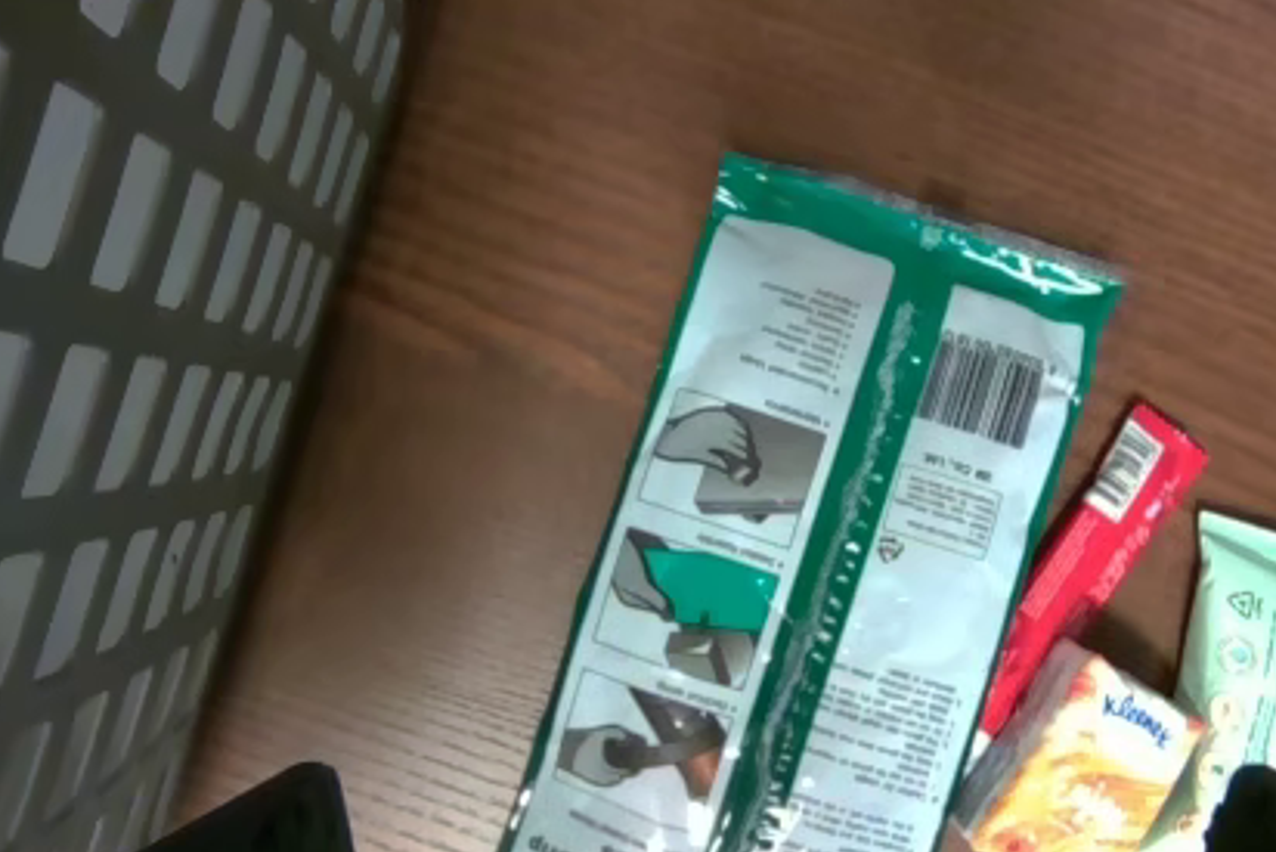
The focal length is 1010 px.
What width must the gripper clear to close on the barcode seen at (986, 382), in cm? 3.5cm
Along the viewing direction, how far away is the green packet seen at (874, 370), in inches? 12.8in
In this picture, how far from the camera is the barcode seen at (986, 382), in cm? 32.8cm
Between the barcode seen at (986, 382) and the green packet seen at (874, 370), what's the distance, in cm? 3.7cm
